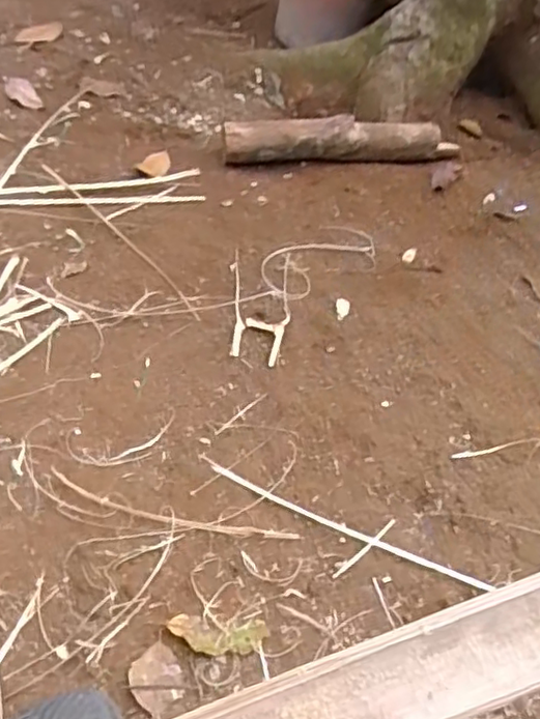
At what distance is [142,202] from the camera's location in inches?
45.27

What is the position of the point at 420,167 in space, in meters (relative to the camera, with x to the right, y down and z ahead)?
(0.289, -0.369, 1.336)

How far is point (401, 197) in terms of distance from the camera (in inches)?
50.05

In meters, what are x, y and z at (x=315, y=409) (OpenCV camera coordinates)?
(0.060, 0.068, 0.884)

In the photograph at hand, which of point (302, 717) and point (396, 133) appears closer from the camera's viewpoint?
point (302, 717)

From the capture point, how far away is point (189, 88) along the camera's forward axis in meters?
1.40

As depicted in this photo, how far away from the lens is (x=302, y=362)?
0.94 meters

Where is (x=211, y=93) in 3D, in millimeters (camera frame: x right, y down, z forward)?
(-122, -548, 1416)

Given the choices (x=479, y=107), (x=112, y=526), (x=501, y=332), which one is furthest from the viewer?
(x=479, y=107)

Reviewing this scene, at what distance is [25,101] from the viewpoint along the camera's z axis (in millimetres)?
1332

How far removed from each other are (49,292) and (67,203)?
230 mm

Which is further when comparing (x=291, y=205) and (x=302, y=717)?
(x=291, y=205)

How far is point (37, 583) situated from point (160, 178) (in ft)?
2.51

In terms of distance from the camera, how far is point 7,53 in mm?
1425

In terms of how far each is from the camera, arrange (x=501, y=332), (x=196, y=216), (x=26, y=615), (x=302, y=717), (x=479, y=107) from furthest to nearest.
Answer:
(x=479, y=107)
(x=196, y=216)
(x=501, y=332)
(x=26, y=615)
(x=302, y=717)

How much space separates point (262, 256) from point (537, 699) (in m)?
0.73

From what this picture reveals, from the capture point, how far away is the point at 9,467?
0.76m

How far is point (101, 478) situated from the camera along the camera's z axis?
76.0 centimetres

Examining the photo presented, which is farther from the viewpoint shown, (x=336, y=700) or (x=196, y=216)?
(x=196, y=216)

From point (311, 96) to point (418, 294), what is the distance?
0.62 metres

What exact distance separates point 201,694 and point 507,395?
0.57 m

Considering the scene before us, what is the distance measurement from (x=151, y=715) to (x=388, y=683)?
48.7cm

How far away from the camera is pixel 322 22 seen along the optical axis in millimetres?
1618
